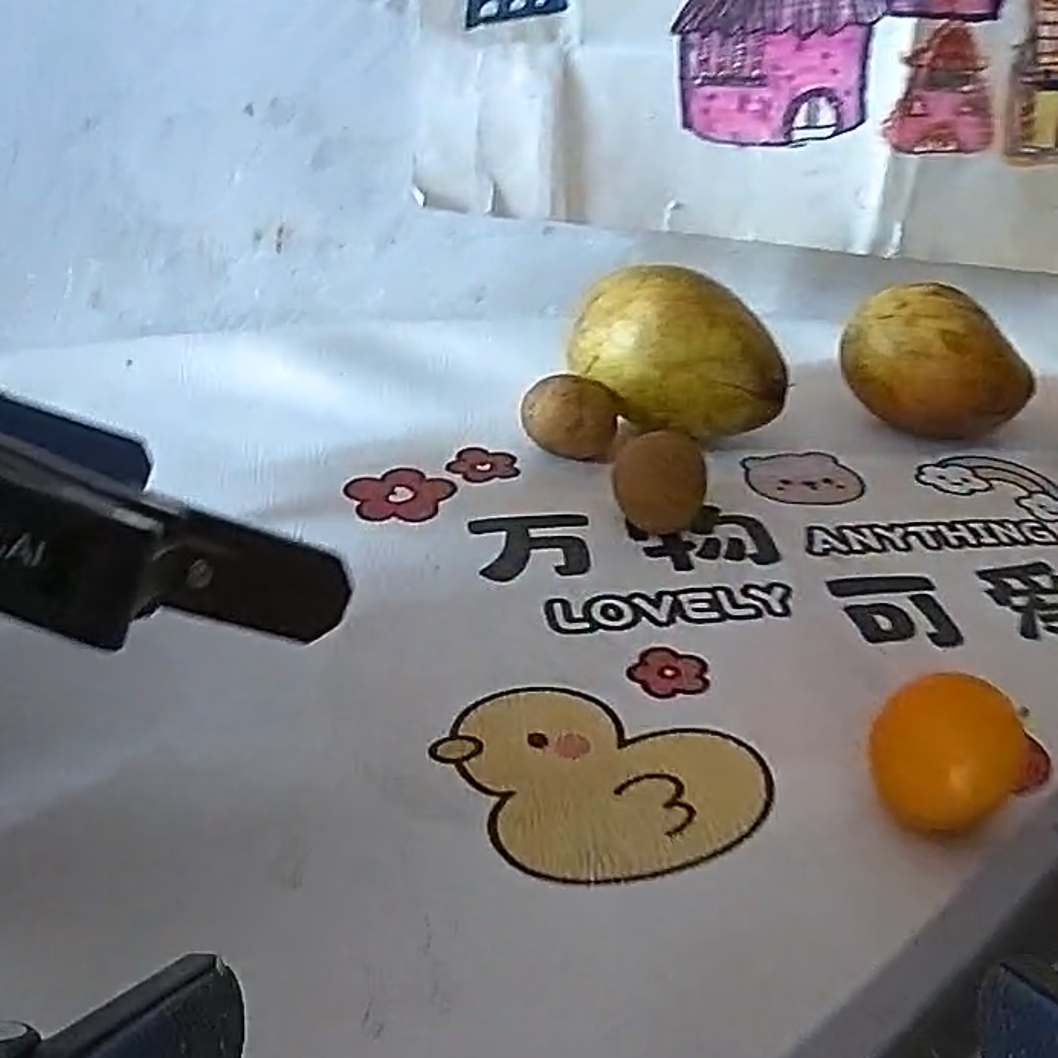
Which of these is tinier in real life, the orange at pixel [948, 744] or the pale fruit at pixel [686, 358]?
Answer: orange
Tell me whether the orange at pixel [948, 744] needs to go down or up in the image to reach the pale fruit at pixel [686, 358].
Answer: up
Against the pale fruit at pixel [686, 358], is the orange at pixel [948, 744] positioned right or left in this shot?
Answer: right
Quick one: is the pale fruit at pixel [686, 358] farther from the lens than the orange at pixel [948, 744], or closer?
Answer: farther
